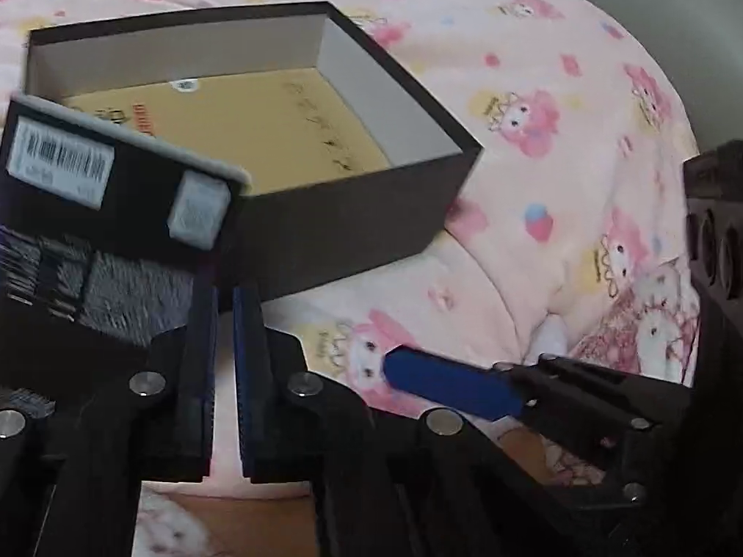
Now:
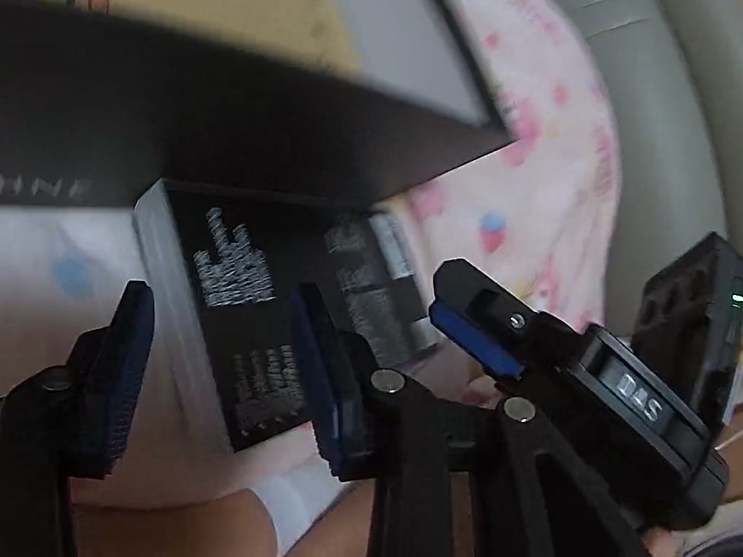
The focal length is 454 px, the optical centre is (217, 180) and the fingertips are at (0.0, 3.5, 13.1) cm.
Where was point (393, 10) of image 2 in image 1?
[381, 95]
